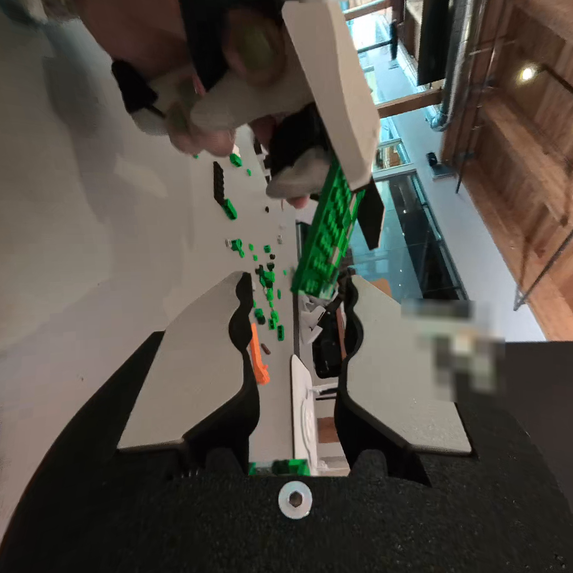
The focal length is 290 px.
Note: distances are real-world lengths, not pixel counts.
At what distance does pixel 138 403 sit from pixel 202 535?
0.116ft

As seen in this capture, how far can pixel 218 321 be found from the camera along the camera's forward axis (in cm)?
9.6

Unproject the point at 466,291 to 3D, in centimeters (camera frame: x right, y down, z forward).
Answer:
(262.6, 8.3, 411.3)

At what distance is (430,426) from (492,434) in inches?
0.51

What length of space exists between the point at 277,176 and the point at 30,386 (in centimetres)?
14.3

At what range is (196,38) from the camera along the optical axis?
105 mm

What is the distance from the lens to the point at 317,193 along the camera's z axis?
0.171 meters

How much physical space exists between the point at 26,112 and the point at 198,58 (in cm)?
8.7

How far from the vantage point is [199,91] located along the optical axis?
0.149 metres

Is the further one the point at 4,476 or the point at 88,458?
the point at 4,476

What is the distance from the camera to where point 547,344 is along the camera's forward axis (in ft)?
1.782

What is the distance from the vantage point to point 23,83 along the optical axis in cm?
13.7

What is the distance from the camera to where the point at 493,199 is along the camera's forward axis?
4686 millimetres

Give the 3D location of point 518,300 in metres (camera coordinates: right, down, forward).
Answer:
(3.107, 0.192, 3.751)

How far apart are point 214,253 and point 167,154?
91 millimetres

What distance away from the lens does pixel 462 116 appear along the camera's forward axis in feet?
15.346

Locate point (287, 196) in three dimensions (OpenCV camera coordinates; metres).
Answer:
(0.002, -0.053, 0.174)

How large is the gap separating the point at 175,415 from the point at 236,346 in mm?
30

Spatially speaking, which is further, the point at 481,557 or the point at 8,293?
the point at 8,293

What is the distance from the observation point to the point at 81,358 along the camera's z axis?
0.137m
